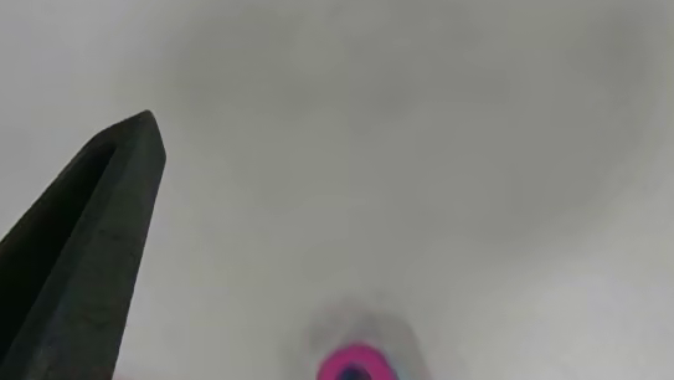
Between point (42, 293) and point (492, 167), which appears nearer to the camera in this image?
point (42, 293)

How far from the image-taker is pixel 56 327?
0.283ft

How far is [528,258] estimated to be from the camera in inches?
8.33

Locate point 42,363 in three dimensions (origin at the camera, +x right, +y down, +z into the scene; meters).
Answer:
(-0.029, 0.017, 0.083)

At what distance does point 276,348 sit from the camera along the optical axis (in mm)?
225

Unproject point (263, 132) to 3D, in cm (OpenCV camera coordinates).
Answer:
(-1.9, -1.6, 21.8)

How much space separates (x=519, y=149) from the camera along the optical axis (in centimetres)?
20.8

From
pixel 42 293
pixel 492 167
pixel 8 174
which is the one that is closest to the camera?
pixel 42 293

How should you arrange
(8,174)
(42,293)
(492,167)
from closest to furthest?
(42,293), (492,167), (8,174)

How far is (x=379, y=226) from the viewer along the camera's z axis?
8.52 inches

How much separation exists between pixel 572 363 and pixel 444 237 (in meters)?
0.049

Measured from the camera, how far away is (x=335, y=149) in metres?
0.216

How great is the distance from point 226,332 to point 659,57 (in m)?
0.138

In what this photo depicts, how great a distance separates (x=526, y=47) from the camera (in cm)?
20.5

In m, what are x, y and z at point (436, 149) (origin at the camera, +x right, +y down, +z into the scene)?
(0.027, -0.011, 0.212)

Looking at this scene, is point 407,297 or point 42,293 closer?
point 42,293

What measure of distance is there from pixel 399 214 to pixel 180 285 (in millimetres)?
64

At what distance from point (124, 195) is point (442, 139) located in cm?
11.8

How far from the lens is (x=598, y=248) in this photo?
0.208 m

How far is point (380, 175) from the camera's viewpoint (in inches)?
8.46

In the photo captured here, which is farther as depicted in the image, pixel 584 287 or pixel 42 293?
pixel 584 287

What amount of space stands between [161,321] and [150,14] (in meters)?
0.084
